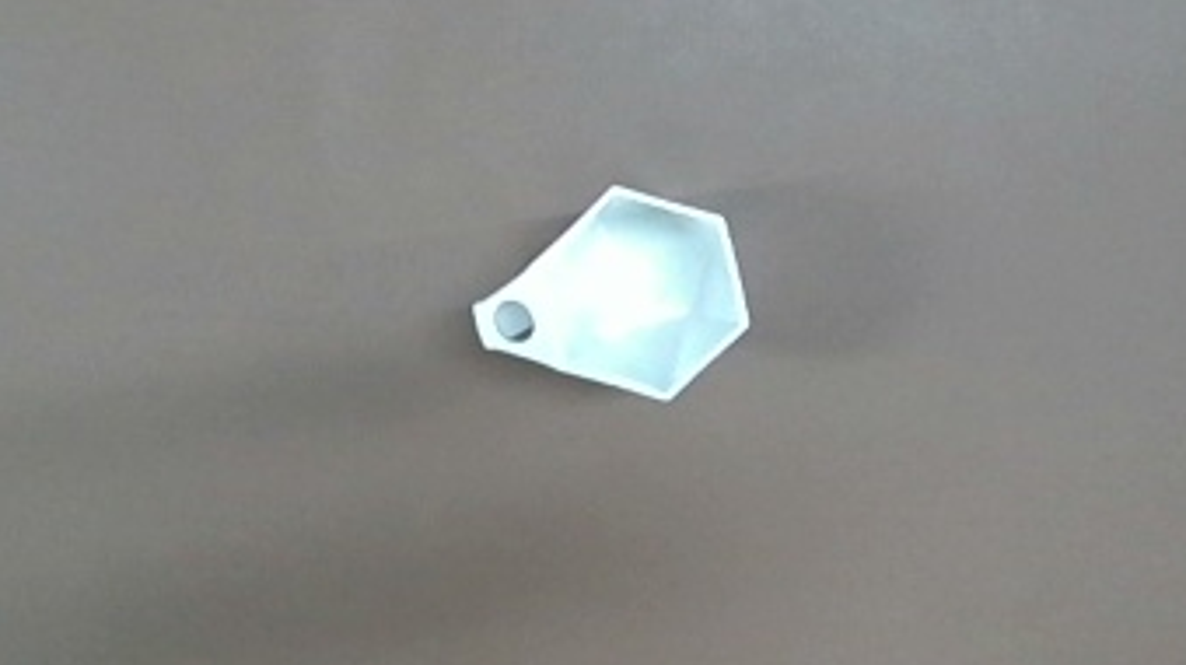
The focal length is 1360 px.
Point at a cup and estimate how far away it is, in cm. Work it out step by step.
Pixel: (624, 295)
Edge pixels: (530, 263), (745, 324)
Size in the image = √((745 − 530)² + (324 − 263)²) = 223 px
Physical size ≈ 9.9 cm
Distance from the camera = focal length × physical size ÷ size in the image = 1360 × 9.9 ÷ 223 = 60.4 cm
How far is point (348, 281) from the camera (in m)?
0.634
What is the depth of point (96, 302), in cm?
63.7
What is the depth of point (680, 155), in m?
0.622
